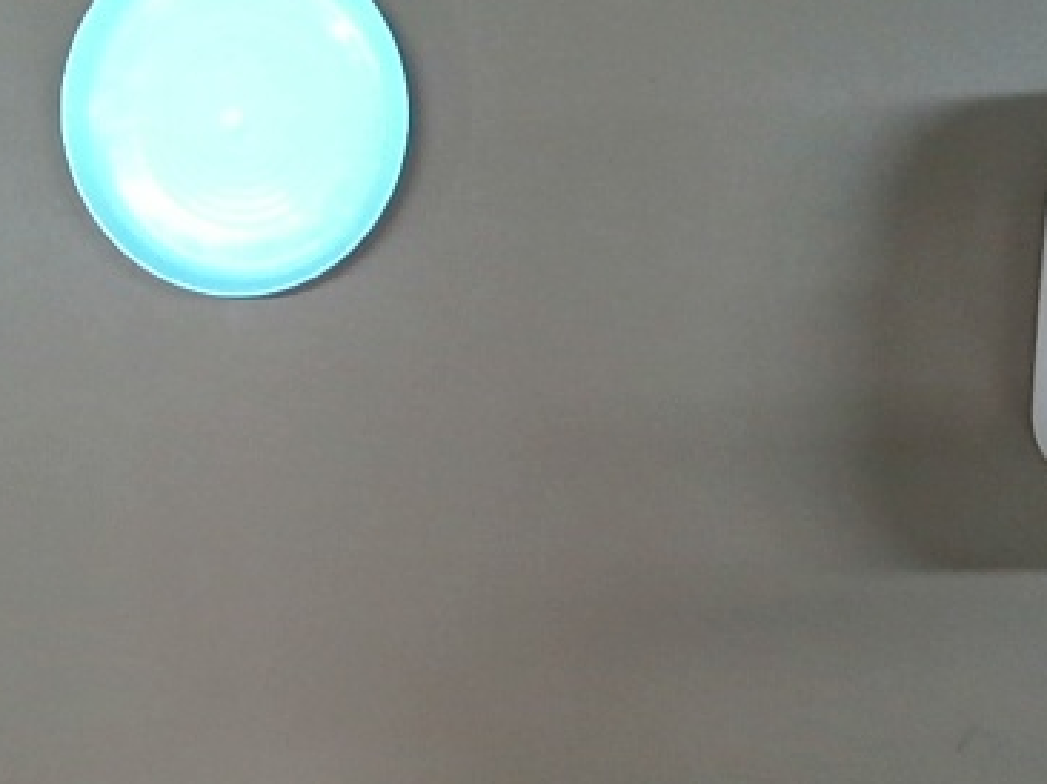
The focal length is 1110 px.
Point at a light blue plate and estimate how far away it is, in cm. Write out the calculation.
Position in the image: (238, 115)
Edges: (61, 113), (407, 113)
Size in pixels = 407 - 61 = 346 px
Real size ≈ 18.5 cm
Distance = focal length * real size / size in pixels = 1110 * 18.5 / 346 = 59.3 cm
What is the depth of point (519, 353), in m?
0.623
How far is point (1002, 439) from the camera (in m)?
0.620
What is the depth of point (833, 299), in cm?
60.9
